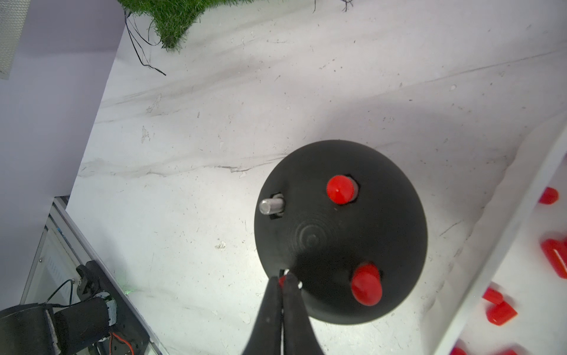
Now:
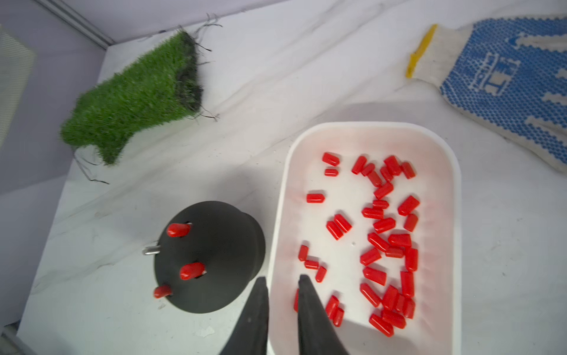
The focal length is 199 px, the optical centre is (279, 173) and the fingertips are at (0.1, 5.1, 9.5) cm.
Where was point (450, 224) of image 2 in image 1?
out of view
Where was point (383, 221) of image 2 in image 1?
out of view
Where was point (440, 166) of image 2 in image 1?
out of view
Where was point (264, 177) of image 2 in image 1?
[420, 126]
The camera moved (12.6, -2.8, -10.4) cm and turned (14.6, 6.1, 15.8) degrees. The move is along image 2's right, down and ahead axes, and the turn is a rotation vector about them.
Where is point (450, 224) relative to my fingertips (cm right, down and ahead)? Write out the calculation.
In image 1: out of view, so can't triangulate
Depth by eye ≈ 17.3 cm
Right of the camera ≈ 14.8 cm
Down from the camera ≈ 4.1 cm
Offset = (right, down, depth) − fingertips = (14.8, 4.1, 17.3) − (0.1, 5.1, 9.5) = (14.7, -1.0, 7.8) cm
Between the fingers? no
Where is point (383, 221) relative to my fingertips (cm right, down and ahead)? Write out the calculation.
In image 1: out of view, so can't triangulate
Depth by eye ≈ 23.5 cm
Right of the camera ≈ 12.2 cm
Down from the camera ≈ 5.3 cm
Offset = (right, down, depth) − fingertips = (12.2, 5.3, 23.5) − (0.1, 5.1, 9.5) = (12.1, 0.2, 14.0) cm
Between the fingers? no
